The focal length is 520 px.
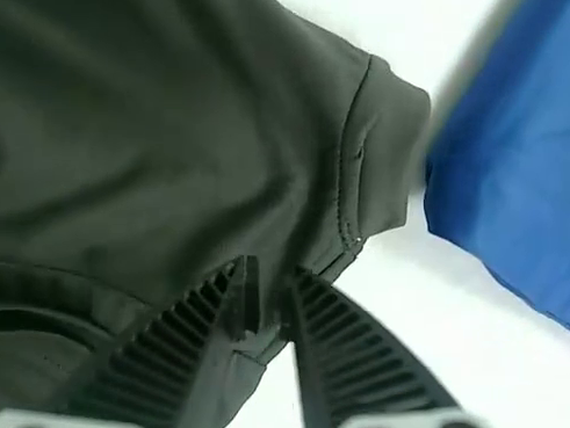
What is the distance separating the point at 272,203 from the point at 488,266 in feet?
0.252

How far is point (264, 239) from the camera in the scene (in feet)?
0.614

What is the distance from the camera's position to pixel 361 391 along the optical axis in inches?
3.44

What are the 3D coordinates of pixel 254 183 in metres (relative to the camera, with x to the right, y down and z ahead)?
(-0.011, -0.011, 0.186)

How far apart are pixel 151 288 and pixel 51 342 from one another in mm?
40

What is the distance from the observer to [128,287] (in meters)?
0.189

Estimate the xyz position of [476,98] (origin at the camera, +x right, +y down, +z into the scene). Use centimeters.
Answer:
(7.0, -4.2, 18.9)

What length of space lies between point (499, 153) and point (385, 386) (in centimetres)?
11.6

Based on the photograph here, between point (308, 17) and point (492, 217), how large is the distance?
3.79 inches

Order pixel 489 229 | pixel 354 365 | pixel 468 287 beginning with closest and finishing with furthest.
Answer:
pixel 354 365, pixel 489 229, pixel 468 287

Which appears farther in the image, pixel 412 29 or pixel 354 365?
pixel 412 29

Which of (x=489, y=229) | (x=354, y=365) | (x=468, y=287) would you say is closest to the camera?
(x=354, y=365)

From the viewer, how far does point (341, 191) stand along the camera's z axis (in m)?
0.181

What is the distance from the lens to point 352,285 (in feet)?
0.675

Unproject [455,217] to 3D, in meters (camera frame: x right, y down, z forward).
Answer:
(0.059, 0.001, 0.180)

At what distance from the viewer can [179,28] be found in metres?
0.174

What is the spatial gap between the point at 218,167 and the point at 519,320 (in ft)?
0.448

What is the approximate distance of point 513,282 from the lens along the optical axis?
0.599ft

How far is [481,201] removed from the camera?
0.578 ft

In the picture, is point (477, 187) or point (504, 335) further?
point (504, 335)

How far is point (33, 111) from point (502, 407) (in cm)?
21.3

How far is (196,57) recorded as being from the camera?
0.579ft
